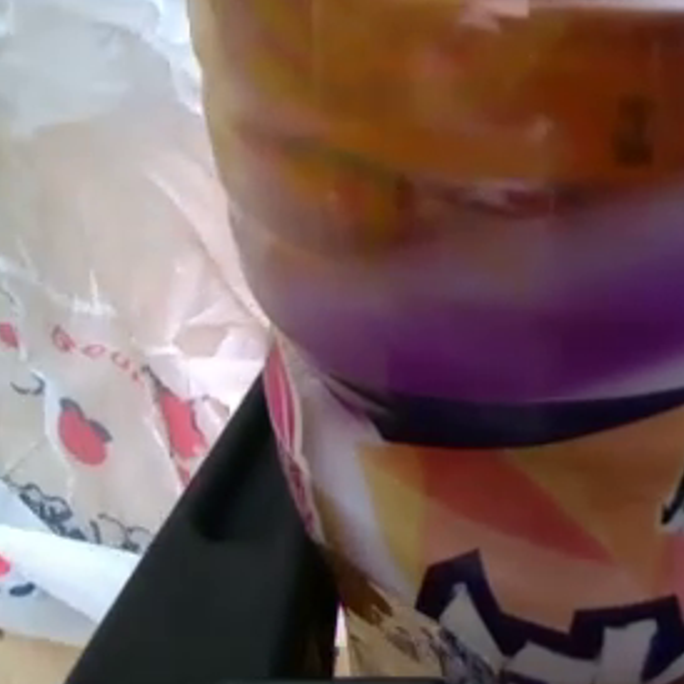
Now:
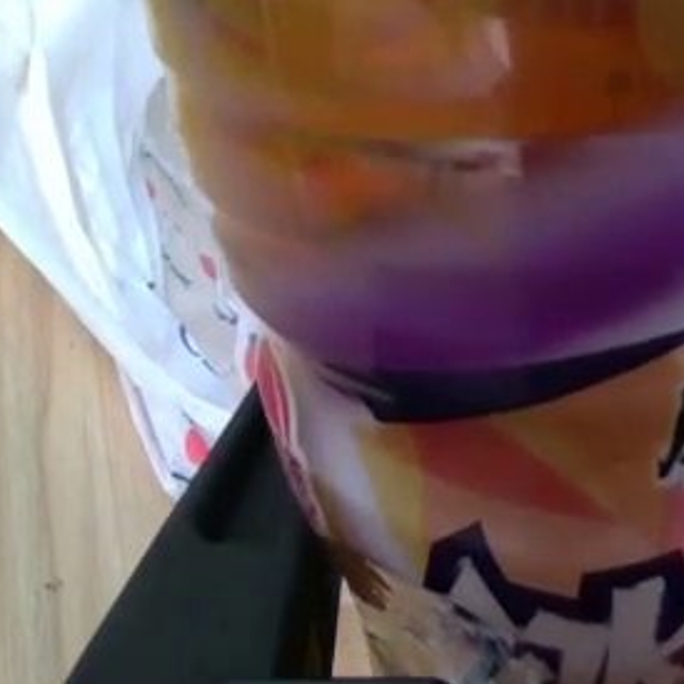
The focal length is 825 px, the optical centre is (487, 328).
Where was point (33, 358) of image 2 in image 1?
out of view
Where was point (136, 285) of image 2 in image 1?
out of view
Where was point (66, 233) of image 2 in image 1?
out of view
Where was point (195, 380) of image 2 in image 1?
out of view
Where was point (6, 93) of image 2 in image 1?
out of view
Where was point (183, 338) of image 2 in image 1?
out of view
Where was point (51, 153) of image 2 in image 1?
out of view
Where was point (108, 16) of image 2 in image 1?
out of view
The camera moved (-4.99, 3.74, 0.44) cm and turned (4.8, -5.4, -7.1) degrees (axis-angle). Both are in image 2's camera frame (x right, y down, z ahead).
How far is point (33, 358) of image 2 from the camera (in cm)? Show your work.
Match in image 1: out of view, so can't triangulate
Depth by eye ≈ 22.9 cm
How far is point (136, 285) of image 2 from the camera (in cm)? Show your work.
Match in image 1: out of view, so can't triangulate
Depth by eye ≈ 26.1 cm
